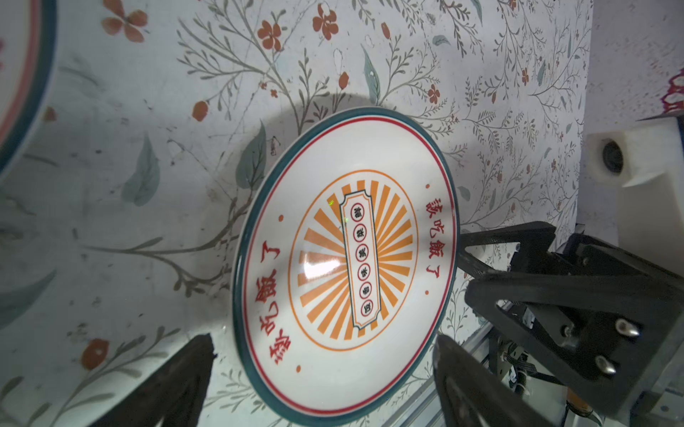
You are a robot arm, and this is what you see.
> How much distance separates the camera from the spot at (297, 277)?
5.2 in.
> The spot at (152, 321) and the spot at (526, 235): which of them is farther from the lens?
The spot at (526, 235).
> Find the depth of the spot at (229, 214).
4.5 in.
